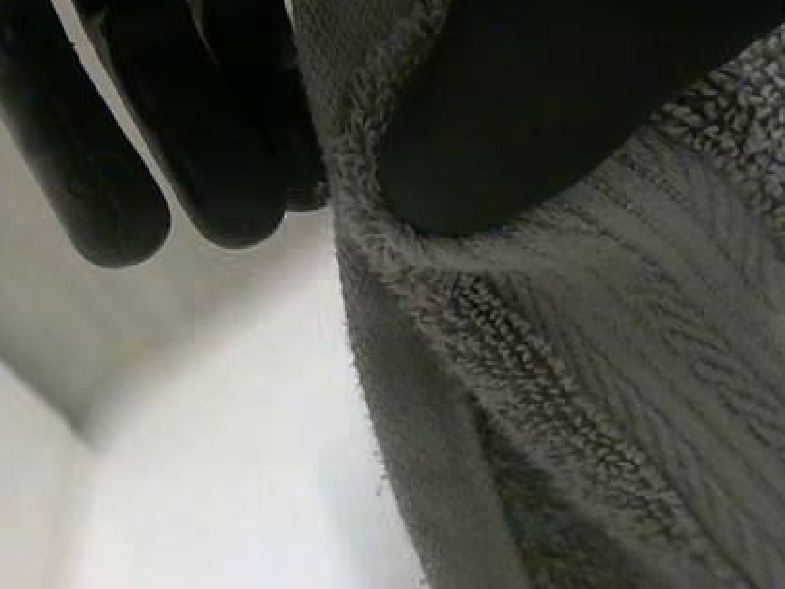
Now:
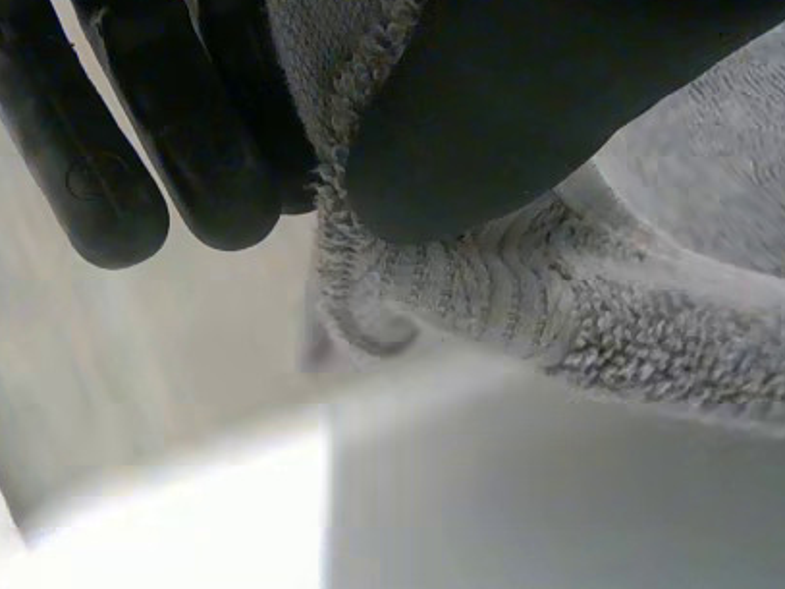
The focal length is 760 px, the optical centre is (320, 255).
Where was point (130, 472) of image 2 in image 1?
[154, 357]
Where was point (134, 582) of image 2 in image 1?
[191, 440]
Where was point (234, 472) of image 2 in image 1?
[242, 329]
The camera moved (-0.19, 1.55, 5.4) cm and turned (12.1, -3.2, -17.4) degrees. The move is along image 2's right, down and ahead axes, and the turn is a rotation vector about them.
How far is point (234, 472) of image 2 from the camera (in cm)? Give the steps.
In image 1: (242, 329)
Lens distortion: small
Without the rotation = (242, 329) rotated by (-12.1, 3.2, 17.4) degrees = (238, 472)
Disparity in x = 238 − 234 = 4 px, too small to triangulate
Estimated depth ≈ 57.7 cm
